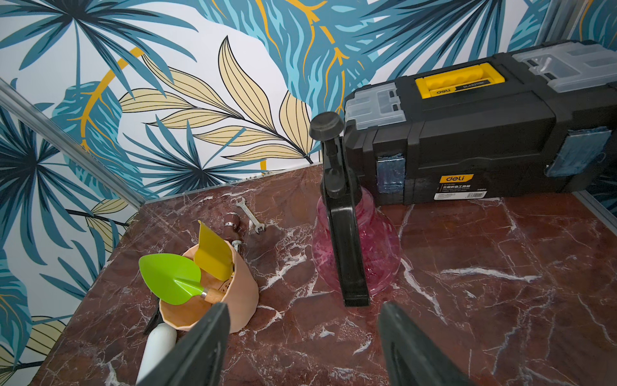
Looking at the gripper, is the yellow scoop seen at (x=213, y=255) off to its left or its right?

Left.

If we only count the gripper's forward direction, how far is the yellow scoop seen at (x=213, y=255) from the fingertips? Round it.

7 in.

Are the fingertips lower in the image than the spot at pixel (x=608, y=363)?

No.

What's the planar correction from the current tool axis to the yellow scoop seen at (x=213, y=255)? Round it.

Left 5 in / down 5 in.

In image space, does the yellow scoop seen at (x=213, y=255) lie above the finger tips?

Yes.

